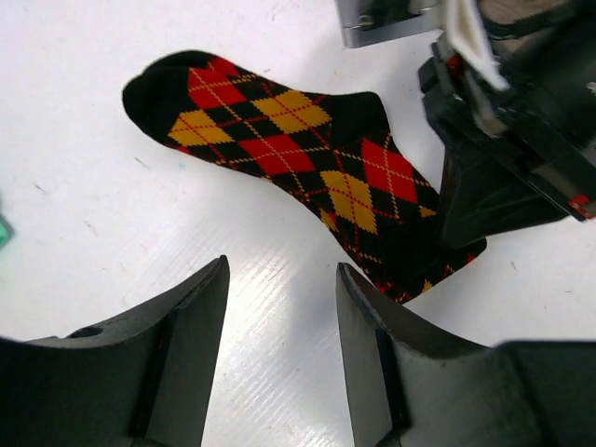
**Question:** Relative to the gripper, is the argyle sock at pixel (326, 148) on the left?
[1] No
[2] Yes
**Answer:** 1

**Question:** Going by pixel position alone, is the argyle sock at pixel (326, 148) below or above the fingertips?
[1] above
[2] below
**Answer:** 1

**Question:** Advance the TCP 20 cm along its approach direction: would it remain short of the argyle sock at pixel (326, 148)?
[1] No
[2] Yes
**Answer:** 1

